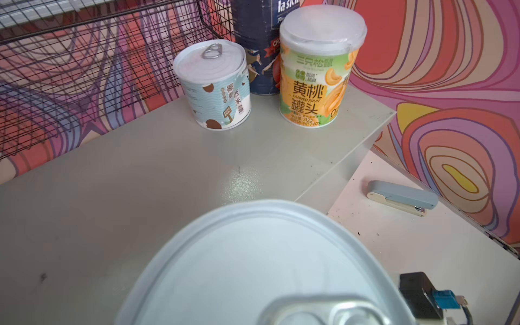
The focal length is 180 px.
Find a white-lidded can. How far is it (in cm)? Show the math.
Pixel: (210, 69)
Endpoints: (184, 89), (248, 80)
Apparent size = √((248 − 184)² + (89 − 80)²) = 65 px
True size ≈ 6.7 cm
Depth = focal length × true size / apparent size = 180 × 6.7 / 65 = 18.6 cm
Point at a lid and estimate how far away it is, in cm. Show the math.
Pixel: (322, 29)
Endpoints: (280, 28), (366, 31)
Apparent size = √((366 − 280)² + (31 − 28)²) = 86 px
True size ≈ 7.3 cm
Depth = focal length × true size / apparent size = 180 × 7.3 / 86 = 15.3 cm
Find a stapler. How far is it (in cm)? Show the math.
Pixel: (412, 200)
Endpoints: (398, 209), (404, 186)
Apparent size = √((404 − 398)² + (209 − 186)²) = 24 px
True size ≈ 6.6 cm
Depth = focal length × true size / apparent size = 180 × 6.6 / 24 = 49.5 cm
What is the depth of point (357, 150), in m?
0.206
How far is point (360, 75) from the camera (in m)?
0.589
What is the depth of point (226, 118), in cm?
20.6
